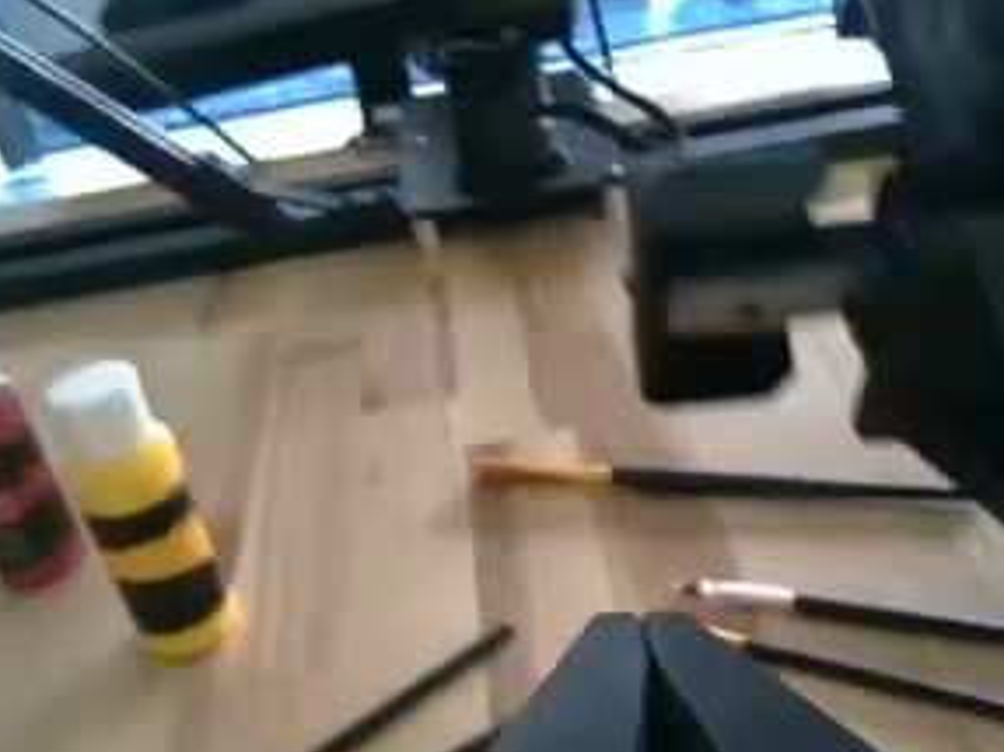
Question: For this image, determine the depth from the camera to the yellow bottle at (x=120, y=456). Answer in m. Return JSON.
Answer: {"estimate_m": 0.337}

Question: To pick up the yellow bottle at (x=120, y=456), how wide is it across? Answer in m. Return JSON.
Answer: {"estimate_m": 0.031}

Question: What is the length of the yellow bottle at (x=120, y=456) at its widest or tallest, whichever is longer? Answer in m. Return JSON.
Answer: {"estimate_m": 0.104}

